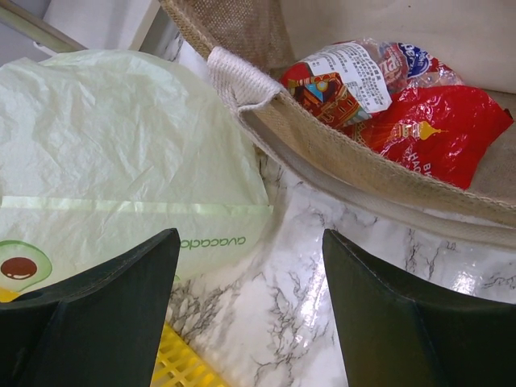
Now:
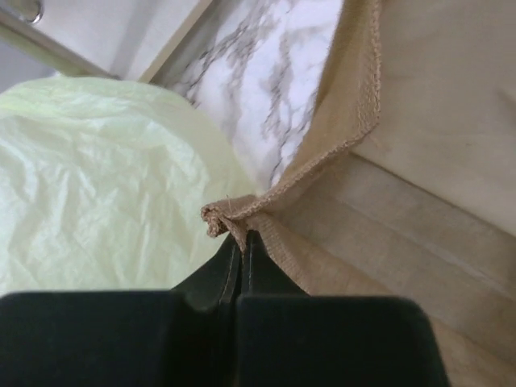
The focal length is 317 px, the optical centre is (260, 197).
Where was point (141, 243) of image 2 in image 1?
[137, 137]
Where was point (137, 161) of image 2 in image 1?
[126, 83]
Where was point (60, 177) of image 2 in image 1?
[66, 89]
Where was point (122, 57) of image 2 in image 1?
[110, 42]
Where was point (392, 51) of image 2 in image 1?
out of view
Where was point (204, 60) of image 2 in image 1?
[178, 38]
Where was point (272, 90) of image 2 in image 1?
hidden
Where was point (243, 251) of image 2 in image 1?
on the gripper
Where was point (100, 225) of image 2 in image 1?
[101, 123]
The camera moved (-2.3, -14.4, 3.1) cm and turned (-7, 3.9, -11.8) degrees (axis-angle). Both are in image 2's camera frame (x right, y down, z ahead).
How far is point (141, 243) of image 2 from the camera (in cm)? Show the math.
Same point in image 1: (137, 137)
Lens distortion: small
With the camera's turn undone = (137, 137) rotated by (7, -3.9, 11.8) degrees = (127, 65)
Disparity in y = 65 - 243 = -178 px
Pixels from centre = 65 - 197 = -132 px
Depth = (focal length * move down - pixels from centre * move ahead) / disparity = (317 * (-14.4) - (-132) * 3.1) / (-178) = (-4564.8 - (-409.2)) / (-178) = -4155.6 / (-178) = 23.3 cm
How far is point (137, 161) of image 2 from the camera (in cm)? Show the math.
Same point in image 1: (126, 83)
Lens distortion: small
With the camera's turn undone = (126, 83) rotated by (7, -3.9, 11.8) degrees = (124, 3)
Disparity in y = 3 - 161 = -158 px
Pixels from centre = 3 - 197 = -194 px
Depth = (focal length * move down - pixels from centre * move ahead) / disparity = (317 * (-14.4) - (-194) * 3.1) / (-158) = (-4564.8 - (-601.4)) / (-158) = -3963.4 / (-158) = 25.1 cm
